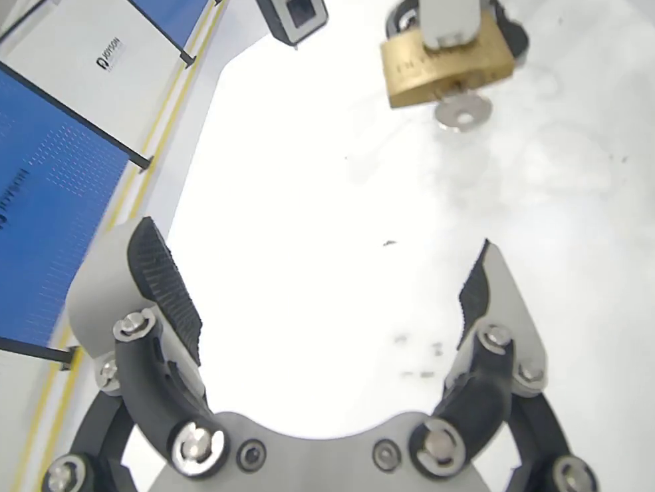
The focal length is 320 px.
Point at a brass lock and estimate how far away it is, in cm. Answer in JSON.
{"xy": [421, 75], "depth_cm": 11.6}
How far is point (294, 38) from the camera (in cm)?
20.2
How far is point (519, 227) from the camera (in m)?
0.217
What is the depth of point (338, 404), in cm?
22.4
